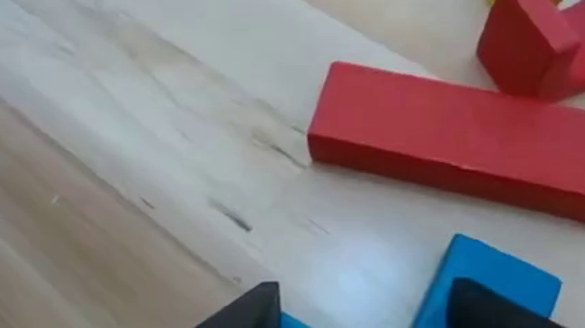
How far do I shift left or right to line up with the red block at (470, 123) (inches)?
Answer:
Roughly 1.2 in right for the red block at (470, 123).
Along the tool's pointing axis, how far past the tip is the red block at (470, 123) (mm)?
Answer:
37 mm.
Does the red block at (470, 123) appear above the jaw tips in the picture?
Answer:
Yes.
